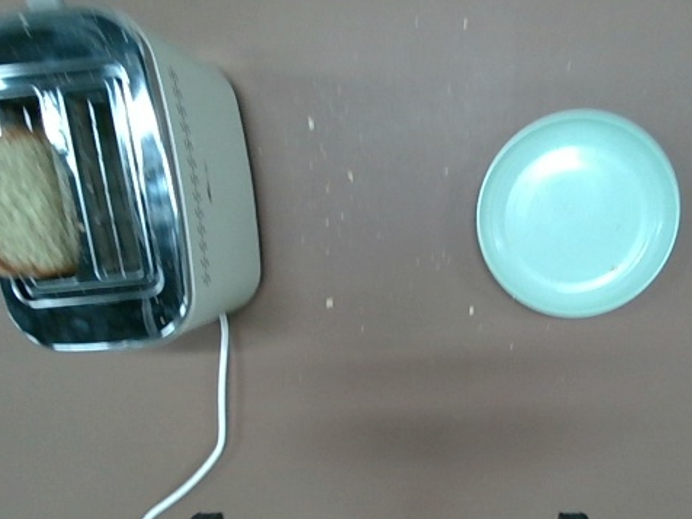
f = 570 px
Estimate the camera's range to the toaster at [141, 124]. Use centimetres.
about 40.3cm

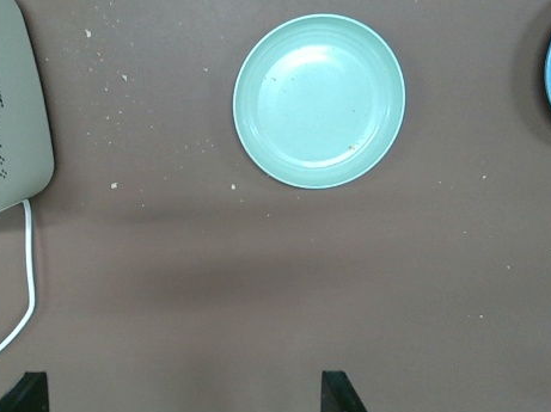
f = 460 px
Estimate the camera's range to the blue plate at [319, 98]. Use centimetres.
about 55.0cm

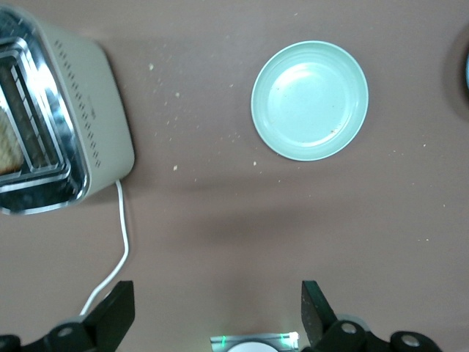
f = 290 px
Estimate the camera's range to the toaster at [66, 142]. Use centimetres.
about 35.5cm

